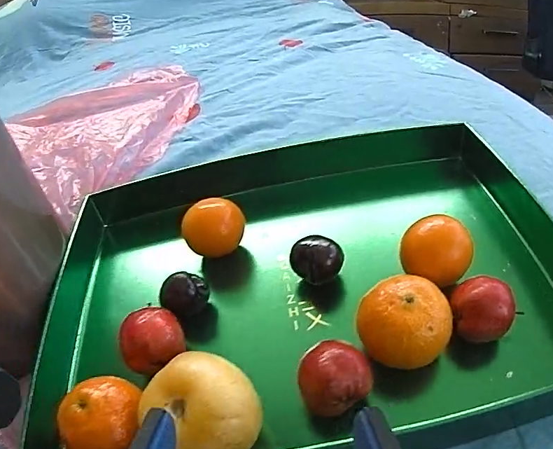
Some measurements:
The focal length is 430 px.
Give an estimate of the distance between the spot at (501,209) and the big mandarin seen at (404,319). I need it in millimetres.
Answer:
146
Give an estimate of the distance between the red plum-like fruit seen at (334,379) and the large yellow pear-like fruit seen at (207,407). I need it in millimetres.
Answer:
55
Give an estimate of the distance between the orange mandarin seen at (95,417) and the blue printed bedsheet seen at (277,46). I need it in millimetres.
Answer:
643
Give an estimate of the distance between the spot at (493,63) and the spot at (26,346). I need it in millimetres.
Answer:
1803
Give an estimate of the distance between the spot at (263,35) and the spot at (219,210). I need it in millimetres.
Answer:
607
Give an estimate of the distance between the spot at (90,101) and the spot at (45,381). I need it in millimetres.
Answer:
459
